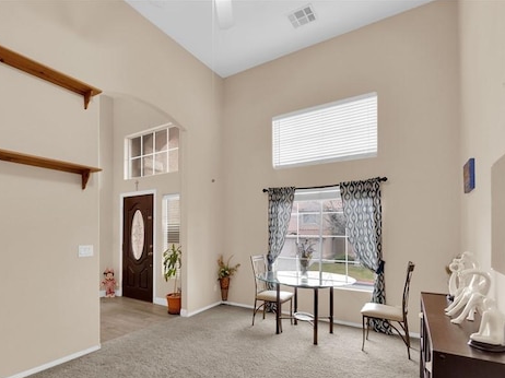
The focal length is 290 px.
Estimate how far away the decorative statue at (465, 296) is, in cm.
175.6
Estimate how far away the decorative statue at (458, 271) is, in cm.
221.7
